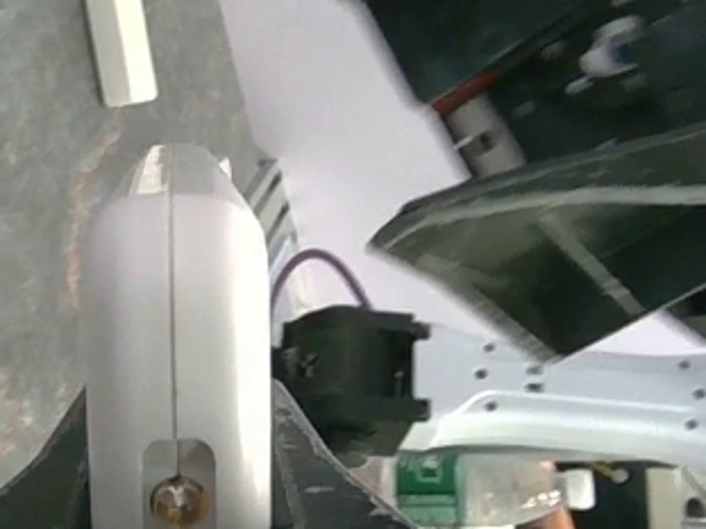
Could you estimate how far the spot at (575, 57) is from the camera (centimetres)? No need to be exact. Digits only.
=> 27
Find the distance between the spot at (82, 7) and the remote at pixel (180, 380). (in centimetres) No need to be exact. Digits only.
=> 49
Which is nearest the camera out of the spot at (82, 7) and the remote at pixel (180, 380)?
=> remote at pixel (180, 380)
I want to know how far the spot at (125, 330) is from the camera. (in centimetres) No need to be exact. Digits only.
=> 8
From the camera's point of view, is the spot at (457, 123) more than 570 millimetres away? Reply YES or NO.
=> NO
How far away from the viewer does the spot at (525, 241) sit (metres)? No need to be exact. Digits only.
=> 0.21
